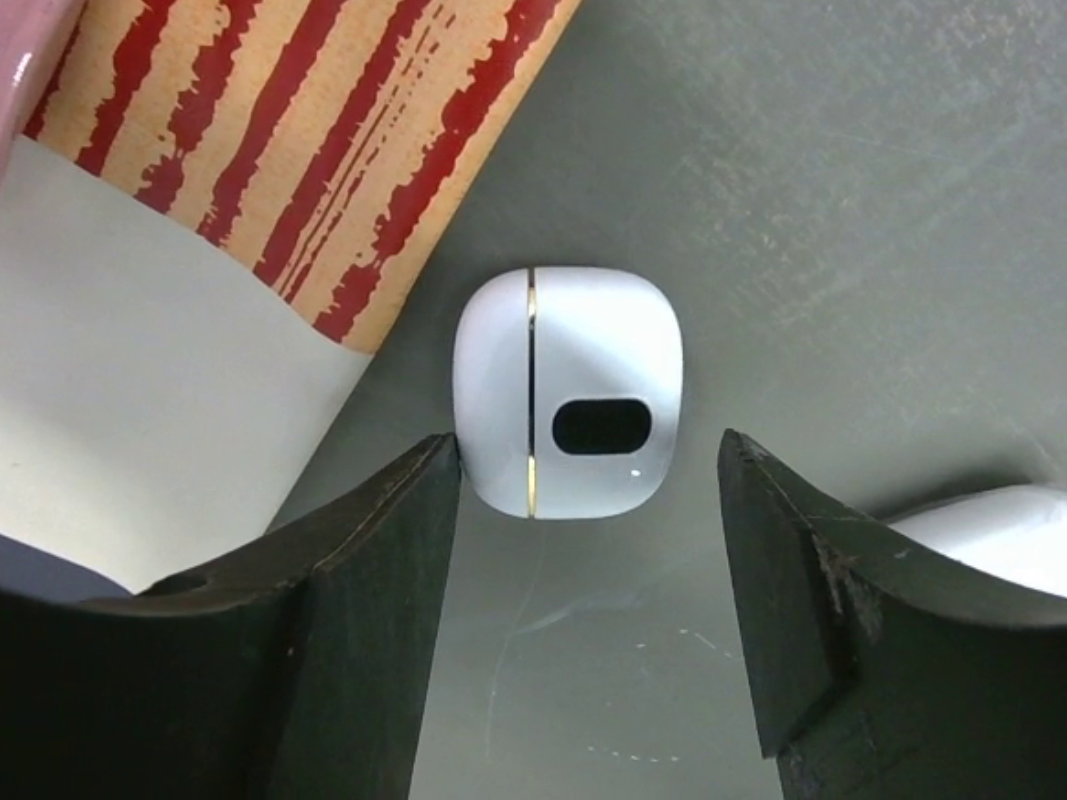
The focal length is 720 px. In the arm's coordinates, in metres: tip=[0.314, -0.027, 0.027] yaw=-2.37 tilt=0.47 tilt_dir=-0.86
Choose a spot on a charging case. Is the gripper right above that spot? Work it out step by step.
Charging case: at (566, 352)
Going straight down, the gripper lands at: (586, 453)
Offset right in the image: about -0.004 m
Offset up in the image: about 0.026 m
Image right, in the arm's axes = (cos(yaw), sin(yaw)) = (cos(-2.37), sin(-2.37)) = (-0.717, -0.697)
Image up, in the arm's axes = (-sin(yaw), cos(yaw)) = (0.697, -0.717)
Move = offset right * image right + offset up * image up = -0.004 * (-0.717, -0.697) + 0.026 * (0.697, -0.717) = (0.021, -0.016) m
New position = tip + move = (0.314, -0.027) + (0.021, -0.016) = (0.335, -0.043) m
Length of the move = sqrt(0.021^2 + (-0.016)^2) = 0.026 m
Lined up (within 0.02 m)? 0.026 >= 0.02, so no
